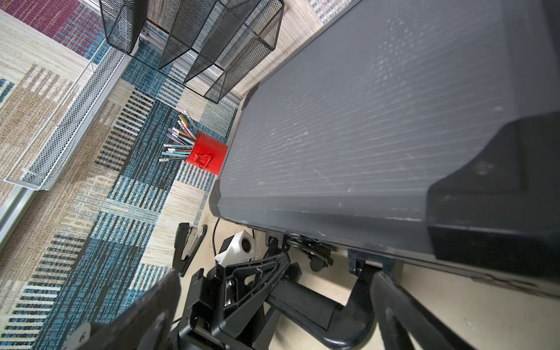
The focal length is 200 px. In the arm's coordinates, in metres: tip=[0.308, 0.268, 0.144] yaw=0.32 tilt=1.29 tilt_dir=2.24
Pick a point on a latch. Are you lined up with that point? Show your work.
Latch: at (315, 257)
Where the gripper would land if it went straight down: (317, 293)
Error right in the picture: about -0.058 m
Error up in the picture: about 0.045 m
Picture right, in the arm's axes = (cos(yaw), sin(yaw)) = (cos(0.32), sin(0.32)) = (0.949, 0.315)
Picture up, in the arm's axes = (-sin(yaw), cos(yaw)) = (-0.315, 0.949)
Move = error right * picture right + error up * picture up = -0.058 * (0.949, 0.315) + 0.045 * (-0.315, 0.949) = (-0.069, 0.024) m
Goal = tip + move = (0.308, 0.268) + (-0.069, 0.024) = (0.239, 0.292) m
Distance to move = sqrt((-0.069)^2 + 0.024^2) = 0.073 m
Lined up (within 0.02 m)? 0.073 >= 0.02, so no
